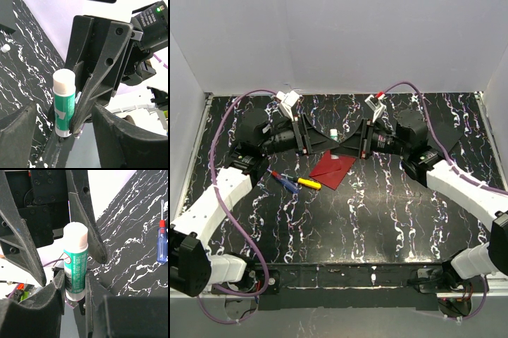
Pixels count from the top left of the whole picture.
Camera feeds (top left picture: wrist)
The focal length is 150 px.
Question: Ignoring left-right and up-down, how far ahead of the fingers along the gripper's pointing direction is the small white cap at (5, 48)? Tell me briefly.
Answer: Still 12.2 inches.

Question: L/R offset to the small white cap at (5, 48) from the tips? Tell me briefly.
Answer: 7.4 inches to the left, more or less.

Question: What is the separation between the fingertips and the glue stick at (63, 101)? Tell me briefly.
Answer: About 0.8 inches.

